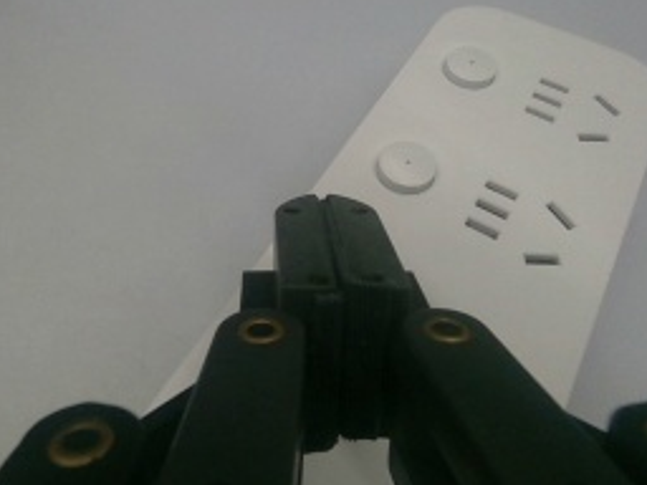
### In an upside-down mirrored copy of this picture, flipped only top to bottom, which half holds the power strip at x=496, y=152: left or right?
right

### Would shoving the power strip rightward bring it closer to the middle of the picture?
no

